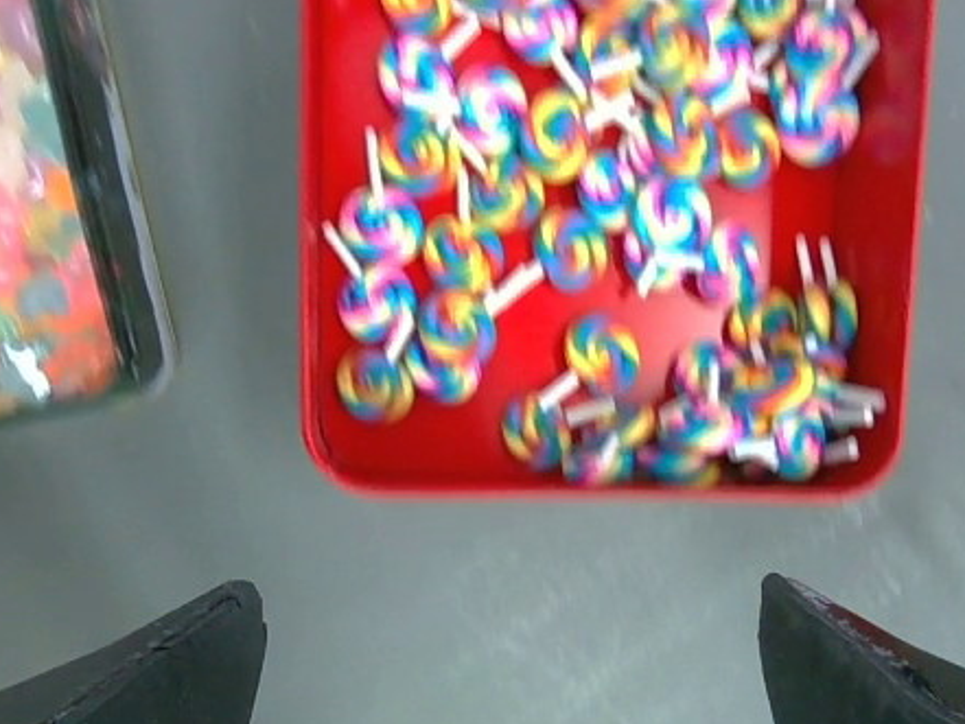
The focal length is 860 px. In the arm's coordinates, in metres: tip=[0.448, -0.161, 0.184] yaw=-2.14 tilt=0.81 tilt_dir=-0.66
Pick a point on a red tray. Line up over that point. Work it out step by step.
Red tray: pixel (863, 200)
Going straight down, the gripper lands at: (469, 513)
Offset right in the picture ≈ 0.133 m
Offset up in the picture ≈ 0.108 m
Picture right, in the arm's axes = (cos(yaw), sin(yaw)) = (cos(-2.14), sin(-2.14)) = (-0.539, -0.842)
Picture up, in the arm's axes = (-sin(yaw), cos(yaw)) = (0.842, -0.539)
Move = offset right × picture right + offset up × picture up = 0.133 × (-0.539, -0.842) + 0.108 × (0.842, -0.539) = (0.019, -0.170) m
Goal = tip + move = (0.448, -0.161) + (0.019, -0.170) = (0.467, -0.331) m
Length of the move = √(0.019² + (-0.170)²) = 0.171 m
Already lined up (within 0.02 m)? 0.171 ≥ 0.02, so no
